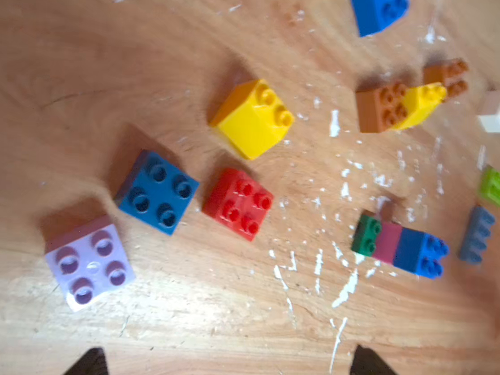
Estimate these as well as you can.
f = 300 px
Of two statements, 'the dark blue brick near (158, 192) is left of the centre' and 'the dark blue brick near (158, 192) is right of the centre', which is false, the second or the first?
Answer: the second
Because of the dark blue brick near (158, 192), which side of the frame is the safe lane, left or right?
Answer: right
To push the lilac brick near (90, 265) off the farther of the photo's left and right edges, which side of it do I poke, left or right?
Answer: left
